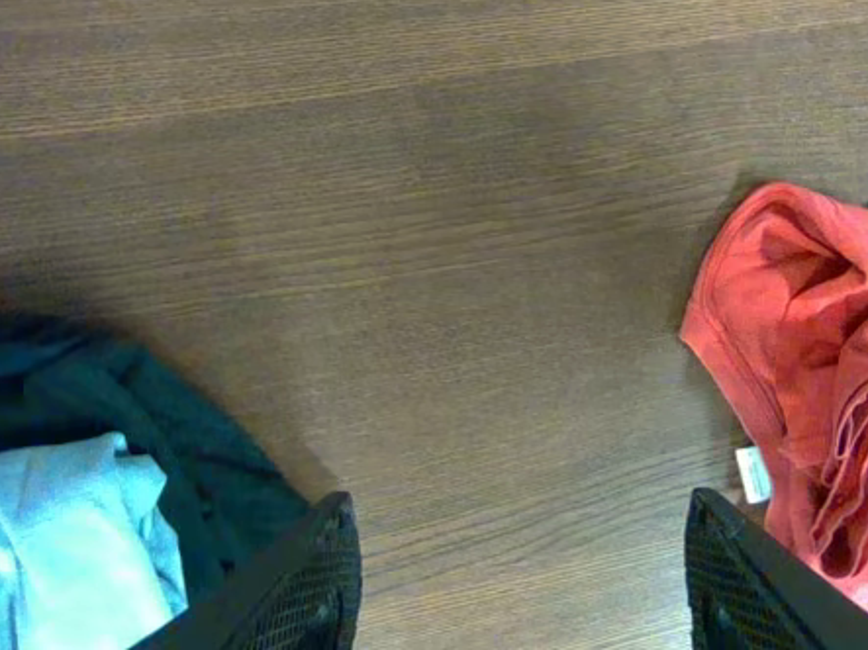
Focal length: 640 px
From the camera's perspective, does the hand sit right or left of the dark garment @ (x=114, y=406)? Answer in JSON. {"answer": "right"}
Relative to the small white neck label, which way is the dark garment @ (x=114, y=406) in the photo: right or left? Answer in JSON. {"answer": "left"}
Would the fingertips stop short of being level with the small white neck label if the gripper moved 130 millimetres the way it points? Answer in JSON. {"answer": true}
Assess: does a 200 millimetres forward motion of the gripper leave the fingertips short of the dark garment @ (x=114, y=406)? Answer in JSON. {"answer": false}
